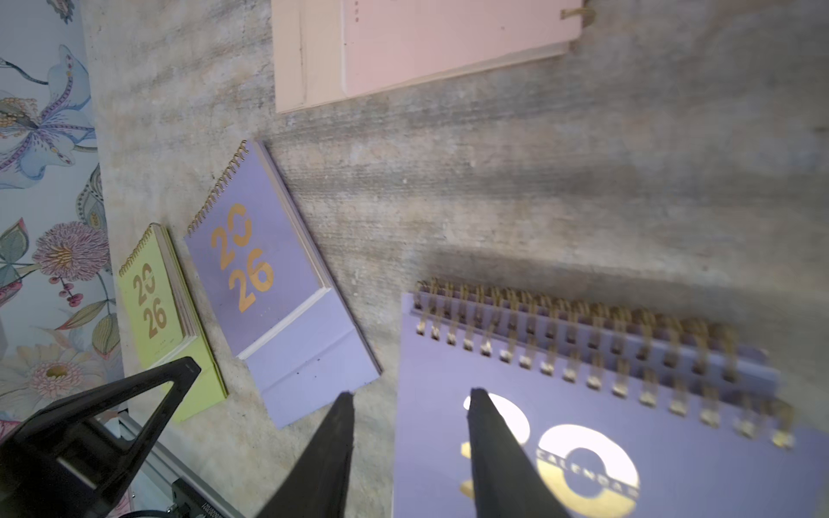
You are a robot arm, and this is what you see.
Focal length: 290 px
Prompt: How far ahead of the fingertips, along the approach axis, is the gold spiral at (234,164)?
Response: 19.8 cm

Prompt: Which way should you move, and how far in each direction, so you point directly at the gold spiral at (234,164)?
Response: 15.3 cm to the left; 3.5 cm up

